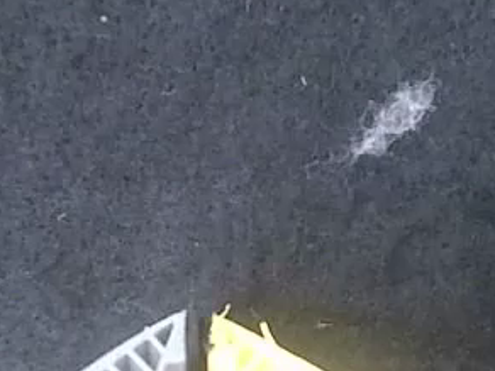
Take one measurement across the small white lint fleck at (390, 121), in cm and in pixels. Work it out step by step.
True span ≈ 2.0 cm
Opposite edges: (352, 156), (435, 81)
Span in the image = √((435 - 352)² + (156 - 81)²) = 112 px
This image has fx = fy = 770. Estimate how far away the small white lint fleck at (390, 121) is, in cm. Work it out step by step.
Distance from the camera = focal length · true span / span in the image = 770 · 2.0 / 112 = 13.8 cm
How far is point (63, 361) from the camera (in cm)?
13.5
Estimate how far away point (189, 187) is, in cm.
13.6
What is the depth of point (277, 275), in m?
0.135
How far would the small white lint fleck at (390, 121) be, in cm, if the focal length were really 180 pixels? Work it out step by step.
Distance from the camera = focal length · true span / span in the image = 180 · 2.0 / 112 = 3.2 cm
